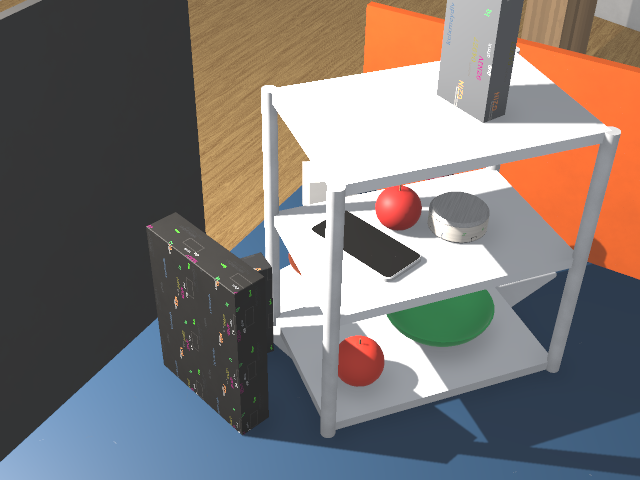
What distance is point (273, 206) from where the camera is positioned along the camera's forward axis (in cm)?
127.4

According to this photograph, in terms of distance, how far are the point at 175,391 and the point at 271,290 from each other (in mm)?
206

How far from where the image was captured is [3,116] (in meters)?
1.418

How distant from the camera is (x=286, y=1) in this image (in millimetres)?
4535

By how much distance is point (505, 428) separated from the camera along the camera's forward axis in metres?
1.262

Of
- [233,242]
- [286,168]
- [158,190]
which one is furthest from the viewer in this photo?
[286,168]

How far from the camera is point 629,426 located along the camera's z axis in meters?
1.269

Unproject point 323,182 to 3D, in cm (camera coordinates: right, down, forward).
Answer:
(0.6, -10.2, 158.0)

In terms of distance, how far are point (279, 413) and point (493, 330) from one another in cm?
36.9

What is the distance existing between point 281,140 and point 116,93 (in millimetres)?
1847

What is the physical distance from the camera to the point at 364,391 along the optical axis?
1.291 meters

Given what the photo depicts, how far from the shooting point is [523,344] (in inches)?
54.07

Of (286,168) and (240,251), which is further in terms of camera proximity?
(286,168)

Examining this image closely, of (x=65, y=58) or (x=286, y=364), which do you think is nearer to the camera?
(x=286, y=364)

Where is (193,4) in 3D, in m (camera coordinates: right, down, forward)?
(-0.640, -1.191, 4.485)

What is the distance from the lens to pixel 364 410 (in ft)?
4.142

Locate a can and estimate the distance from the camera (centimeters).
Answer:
(458, 217), 123.2 centimeters

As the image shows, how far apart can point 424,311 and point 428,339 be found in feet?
0.368
